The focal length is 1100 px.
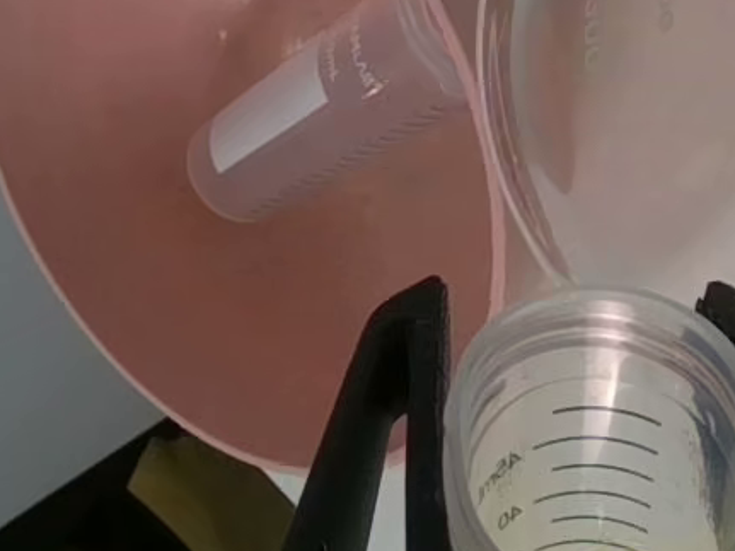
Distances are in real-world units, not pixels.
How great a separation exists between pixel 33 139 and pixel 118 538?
0.91m

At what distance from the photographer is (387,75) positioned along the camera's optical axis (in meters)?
0.22

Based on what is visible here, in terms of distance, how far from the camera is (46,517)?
1014 millimetres

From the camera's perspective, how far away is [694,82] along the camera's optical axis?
239 mm

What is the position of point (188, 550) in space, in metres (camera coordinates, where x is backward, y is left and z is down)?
(-1.149, 0.183, 0.286)

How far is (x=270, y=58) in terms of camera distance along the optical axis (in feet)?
0.98

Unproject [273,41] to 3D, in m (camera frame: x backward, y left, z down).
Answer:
(-0.296, 0.023, -0.060)

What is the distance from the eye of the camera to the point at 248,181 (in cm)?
27.0

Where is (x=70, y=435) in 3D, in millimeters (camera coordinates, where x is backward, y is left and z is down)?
(-749, 194, 108)

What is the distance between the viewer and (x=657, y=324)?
0.11 meters

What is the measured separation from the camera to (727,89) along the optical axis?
0.23m

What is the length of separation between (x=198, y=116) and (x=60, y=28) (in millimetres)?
43

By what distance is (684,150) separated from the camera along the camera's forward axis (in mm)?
248

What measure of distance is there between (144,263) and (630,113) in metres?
0.13

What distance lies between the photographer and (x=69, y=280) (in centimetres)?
28.7

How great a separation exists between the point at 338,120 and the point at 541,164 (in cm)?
9.3

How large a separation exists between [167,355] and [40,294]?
0.30 m

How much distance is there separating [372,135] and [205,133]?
0.189 feet
